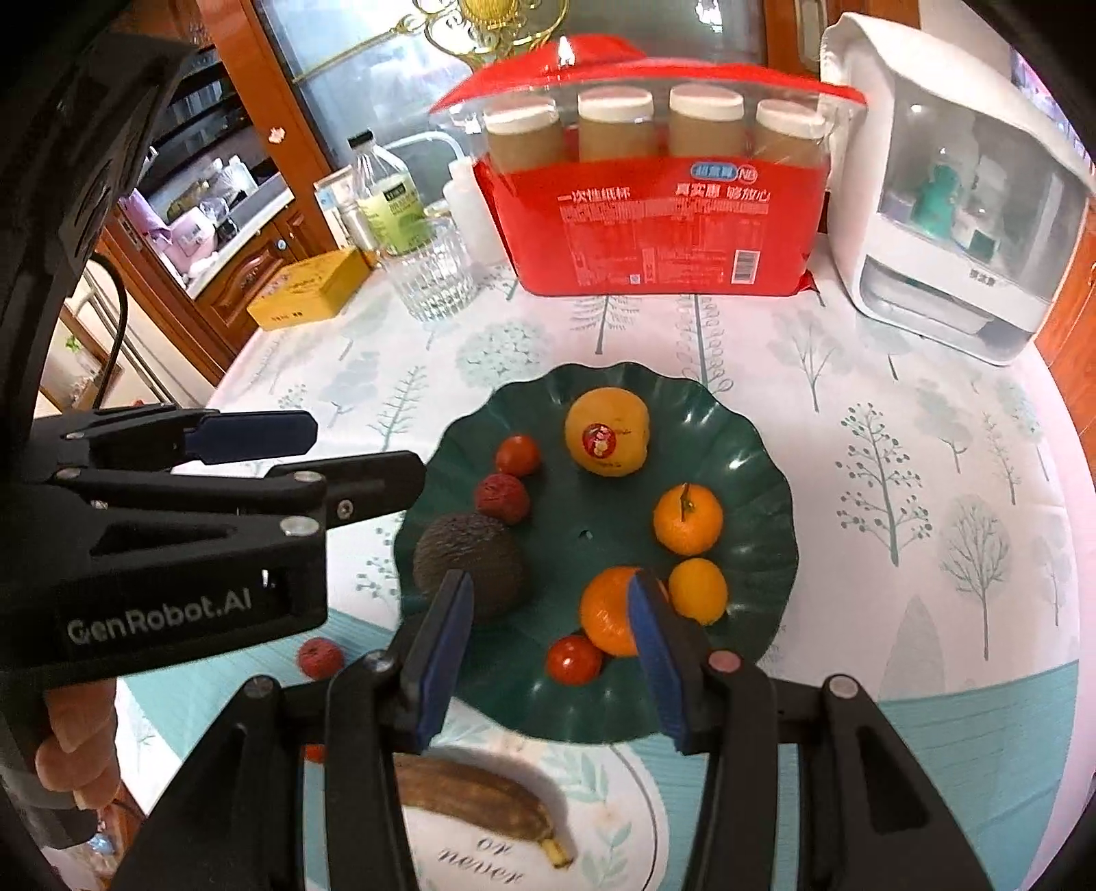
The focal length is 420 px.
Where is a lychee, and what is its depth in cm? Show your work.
Position in the image: (502, 497)
Edge pixels: (477, 486), (530, 509)
Size in pixels = √((530 − 477)² + (509 − 486)²) = 58 px
Real size ≈ 3.6 cm
Distance from the camera = focal length × real size ÷ size in pixels = 420 × 3.6 ÷ 58 = 26.1 cm
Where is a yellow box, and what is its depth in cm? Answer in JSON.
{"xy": [308, 288], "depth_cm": 44.1}
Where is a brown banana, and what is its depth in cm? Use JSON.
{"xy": [479, 798], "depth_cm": 16.6}
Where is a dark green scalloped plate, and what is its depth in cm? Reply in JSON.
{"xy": [760, 480], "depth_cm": 23.1}
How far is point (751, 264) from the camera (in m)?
0.305
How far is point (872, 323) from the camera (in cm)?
30.0
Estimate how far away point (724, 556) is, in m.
0.226
